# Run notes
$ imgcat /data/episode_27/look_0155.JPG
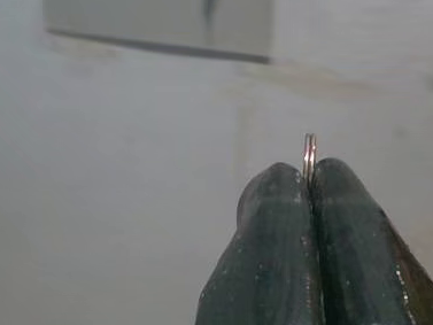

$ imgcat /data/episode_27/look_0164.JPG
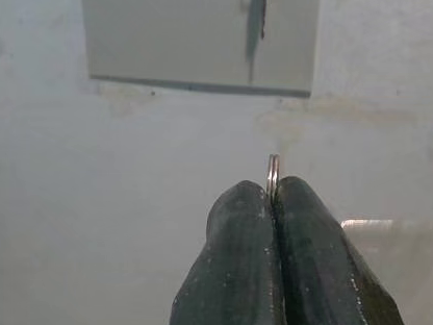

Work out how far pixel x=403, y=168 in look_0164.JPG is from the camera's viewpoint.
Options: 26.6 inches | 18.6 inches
18.6 inches
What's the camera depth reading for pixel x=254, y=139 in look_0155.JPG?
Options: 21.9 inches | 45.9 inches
21.9 inches
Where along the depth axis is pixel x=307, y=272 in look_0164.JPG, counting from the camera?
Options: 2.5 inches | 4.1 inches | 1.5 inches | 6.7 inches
2.5 inches
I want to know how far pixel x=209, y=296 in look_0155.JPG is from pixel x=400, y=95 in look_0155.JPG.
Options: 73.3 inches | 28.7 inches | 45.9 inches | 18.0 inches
18.0 inches
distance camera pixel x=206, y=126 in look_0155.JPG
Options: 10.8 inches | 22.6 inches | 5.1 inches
22.6 inches
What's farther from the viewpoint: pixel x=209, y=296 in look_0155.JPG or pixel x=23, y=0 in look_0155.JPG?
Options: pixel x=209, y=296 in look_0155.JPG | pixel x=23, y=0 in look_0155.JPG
pixel x=23, y=0 in look_0155.JPG
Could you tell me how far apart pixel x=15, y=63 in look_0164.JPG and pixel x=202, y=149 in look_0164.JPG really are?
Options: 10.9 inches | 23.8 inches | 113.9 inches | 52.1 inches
10.9 inches
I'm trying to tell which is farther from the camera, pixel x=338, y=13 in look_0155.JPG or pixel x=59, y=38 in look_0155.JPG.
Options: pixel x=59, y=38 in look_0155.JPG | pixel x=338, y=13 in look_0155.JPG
pixel x=59, y=38 in look_0155.JPG
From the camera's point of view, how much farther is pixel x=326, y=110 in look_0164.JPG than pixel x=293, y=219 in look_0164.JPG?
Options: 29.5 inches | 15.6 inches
15.6 inches
